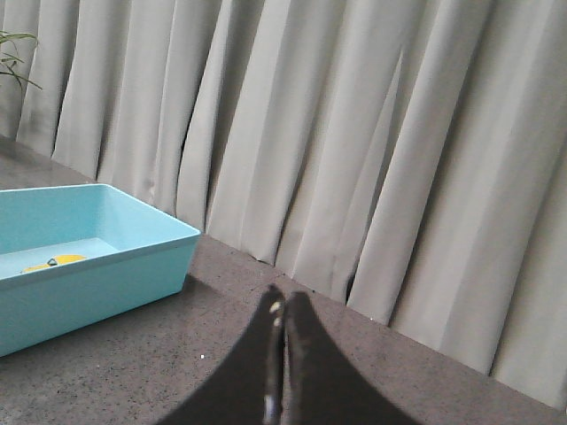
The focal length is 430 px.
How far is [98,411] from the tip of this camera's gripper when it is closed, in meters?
0.396

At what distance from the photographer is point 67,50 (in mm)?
1087

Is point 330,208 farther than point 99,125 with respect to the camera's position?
No

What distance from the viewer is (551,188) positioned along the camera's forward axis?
1.992 ft

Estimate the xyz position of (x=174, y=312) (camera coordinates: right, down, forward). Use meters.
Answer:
(-0.159, 0.155, 0.614)

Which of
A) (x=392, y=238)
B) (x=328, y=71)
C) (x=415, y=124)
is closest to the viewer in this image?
(x=415, y=124)

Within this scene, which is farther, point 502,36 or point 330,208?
point 330,208

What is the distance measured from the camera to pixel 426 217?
27.24 inches

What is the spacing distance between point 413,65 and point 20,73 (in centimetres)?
105.4

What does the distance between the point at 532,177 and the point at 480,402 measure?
31.3 cm

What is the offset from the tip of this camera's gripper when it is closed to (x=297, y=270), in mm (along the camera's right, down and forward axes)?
(18, 92, 680)

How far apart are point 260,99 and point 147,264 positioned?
374mm

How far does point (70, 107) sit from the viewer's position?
42.86 inches

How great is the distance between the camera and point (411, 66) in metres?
0.660

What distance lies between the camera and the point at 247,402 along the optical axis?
0.066 metres

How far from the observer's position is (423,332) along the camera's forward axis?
0.702 m

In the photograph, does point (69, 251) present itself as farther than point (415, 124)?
Yes

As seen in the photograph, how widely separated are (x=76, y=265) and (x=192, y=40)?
541 mm

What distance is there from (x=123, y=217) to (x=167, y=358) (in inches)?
11.80

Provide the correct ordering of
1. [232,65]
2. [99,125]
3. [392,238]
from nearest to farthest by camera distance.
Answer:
1. [392,238]
2. [232,65]
3. [99,125]

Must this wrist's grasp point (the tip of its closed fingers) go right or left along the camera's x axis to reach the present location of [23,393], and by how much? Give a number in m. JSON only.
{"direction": "left", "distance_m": 0.255}

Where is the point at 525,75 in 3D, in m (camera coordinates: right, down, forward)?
(0.321, -0.171, 0.588)

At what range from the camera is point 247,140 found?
0.821 meters

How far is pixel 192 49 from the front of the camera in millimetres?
861

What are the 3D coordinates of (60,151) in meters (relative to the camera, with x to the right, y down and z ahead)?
(-0.589, -0.134, 1.139)

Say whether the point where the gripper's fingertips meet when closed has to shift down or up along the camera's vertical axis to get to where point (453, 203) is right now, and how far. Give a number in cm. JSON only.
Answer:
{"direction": "up", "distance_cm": 3.2}

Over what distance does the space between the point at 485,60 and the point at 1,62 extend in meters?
1.204
